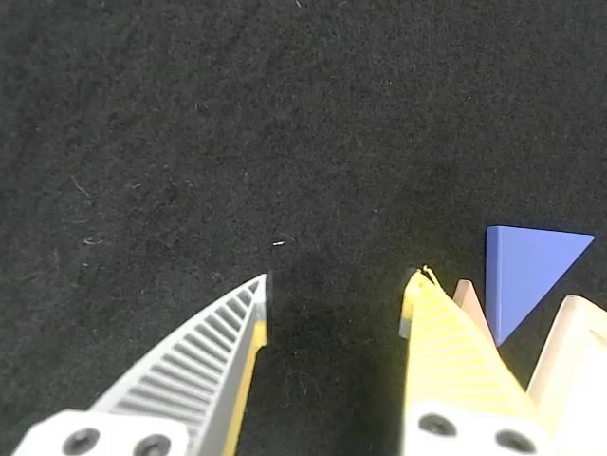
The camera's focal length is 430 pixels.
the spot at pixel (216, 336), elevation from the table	51 millimetres
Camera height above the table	155 millimetres
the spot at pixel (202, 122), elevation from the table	0 millimetres
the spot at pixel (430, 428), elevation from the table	82 millimetres
